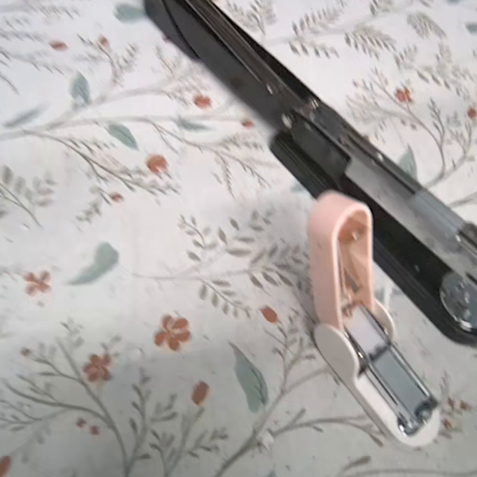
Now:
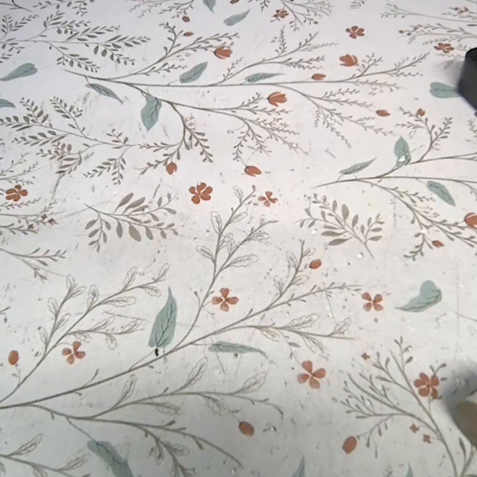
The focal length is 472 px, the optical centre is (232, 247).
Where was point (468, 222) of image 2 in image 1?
[150, 166]
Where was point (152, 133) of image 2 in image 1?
out of view
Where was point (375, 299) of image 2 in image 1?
[41, 279]
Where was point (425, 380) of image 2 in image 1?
[96, 361]
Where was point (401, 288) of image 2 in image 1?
[72, 259]
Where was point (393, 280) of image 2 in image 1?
[63, 251]
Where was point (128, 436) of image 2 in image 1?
out of view
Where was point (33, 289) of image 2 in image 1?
out of view
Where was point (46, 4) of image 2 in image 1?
out of view
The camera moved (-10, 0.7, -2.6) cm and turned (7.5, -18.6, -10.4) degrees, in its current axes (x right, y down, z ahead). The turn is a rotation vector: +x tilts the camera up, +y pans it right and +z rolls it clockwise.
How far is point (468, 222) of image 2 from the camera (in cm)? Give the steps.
In image 1: (150, 166)
Lens distortion: small, but non-square pixels can throw off triangulation
Estimated depth ≈ 29.4 cm
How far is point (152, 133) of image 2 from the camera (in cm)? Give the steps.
In image 1: out of view, so can't triangulate
Estimated depth ≈ 35.2 cm
